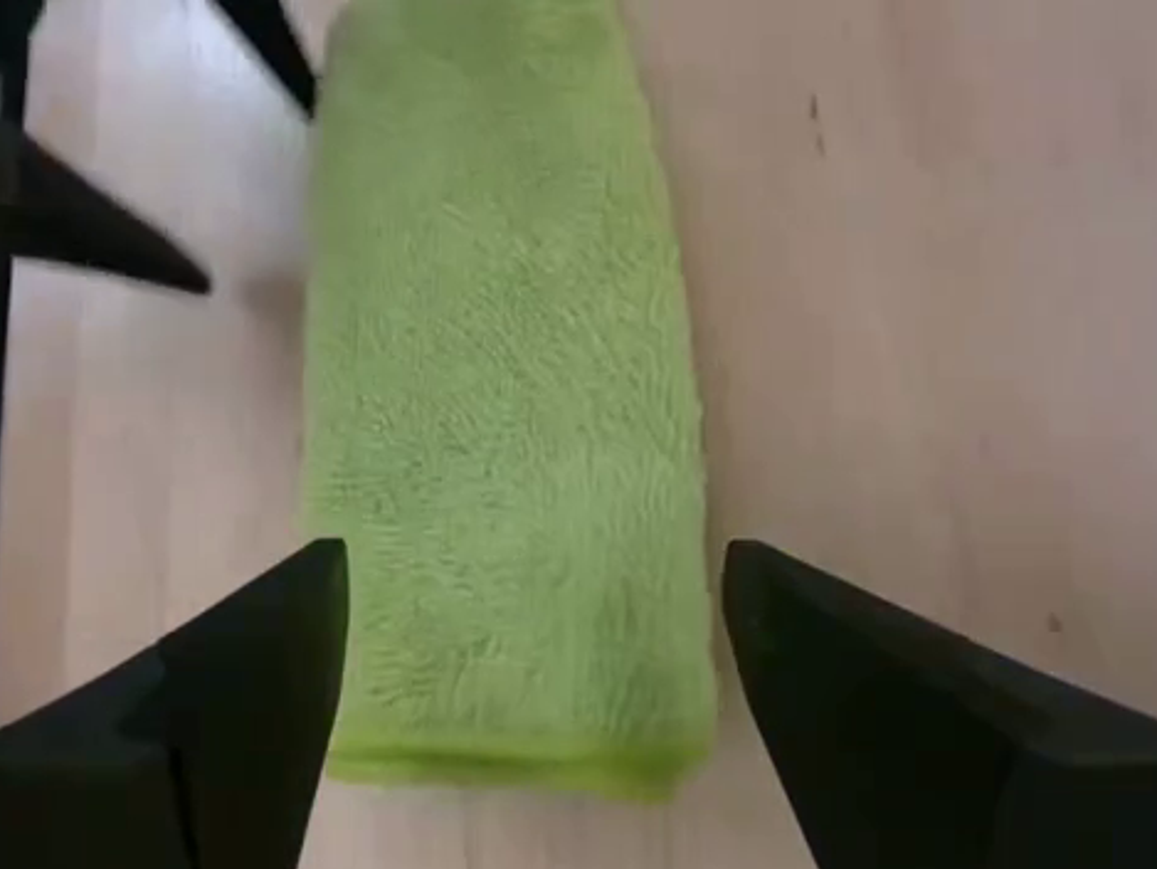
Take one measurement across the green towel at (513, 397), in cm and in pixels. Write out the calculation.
True size ≈ 8.0 cm
Endpoints: (308, 409), (695, 388)
Apparent size = √((695 - 308)² + (409 - 388)²) = 388 px
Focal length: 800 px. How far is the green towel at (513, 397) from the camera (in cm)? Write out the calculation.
Depth = focal length · true size / apparent size = 800 · 8.0 / 388 = 16.5 cm
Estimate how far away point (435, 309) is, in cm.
16.7
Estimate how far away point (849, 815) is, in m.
0.080
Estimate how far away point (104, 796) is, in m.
0.048
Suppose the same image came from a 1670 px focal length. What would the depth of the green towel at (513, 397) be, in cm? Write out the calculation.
Depth = focal length · true size / apparent size = 1670 · 8.0 / 388 = 34.4 cm
